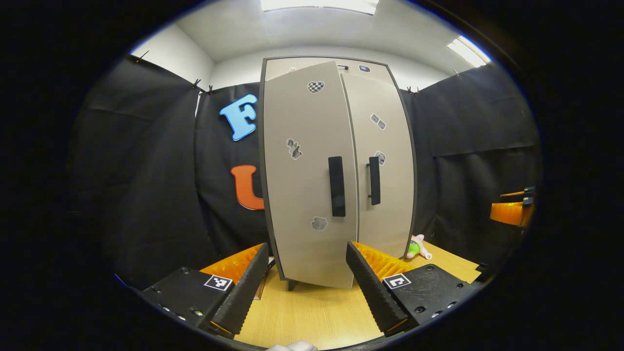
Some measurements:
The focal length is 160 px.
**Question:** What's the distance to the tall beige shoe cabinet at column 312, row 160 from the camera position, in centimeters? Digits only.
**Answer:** 35.4

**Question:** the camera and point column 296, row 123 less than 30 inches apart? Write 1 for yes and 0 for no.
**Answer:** 1

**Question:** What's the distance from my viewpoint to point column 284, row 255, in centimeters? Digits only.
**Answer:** 40.8

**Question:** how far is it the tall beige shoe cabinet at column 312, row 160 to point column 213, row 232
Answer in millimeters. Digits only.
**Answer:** 926

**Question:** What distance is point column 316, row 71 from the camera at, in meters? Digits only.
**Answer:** 0.323

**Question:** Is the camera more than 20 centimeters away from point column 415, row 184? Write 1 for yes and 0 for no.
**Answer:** 1

